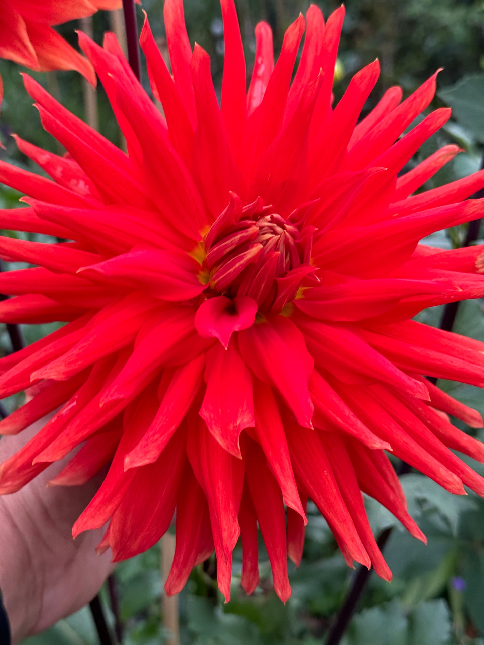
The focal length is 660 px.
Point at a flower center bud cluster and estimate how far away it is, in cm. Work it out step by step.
Pixel: (258, 255)
Opposite edges: (205, 251), (309, 257)
Size in the image = √((309 − 205)² + (257 − 251)²) = 104 px
Physical size ≈ 4.2 cm
Distance = focal length × physical size ÷ size in the image = 660 × 4.2 ÷ 104 = 26.7 cm
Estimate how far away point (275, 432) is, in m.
0.25
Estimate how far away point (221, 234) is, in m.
0.27
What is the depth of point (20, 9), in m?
0.30
